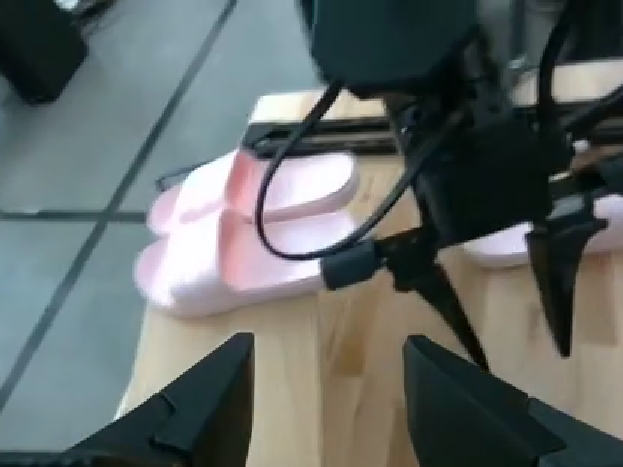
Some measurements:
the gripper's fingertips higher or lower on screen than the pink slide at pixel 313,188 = lower
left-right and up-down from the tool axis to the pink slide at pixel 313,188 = right 1.2 centimetres, down 4.0 centimetres
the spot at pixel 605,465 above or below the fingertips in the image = below
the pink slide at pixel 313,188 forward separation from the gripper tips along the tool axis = 44.6 centimetres
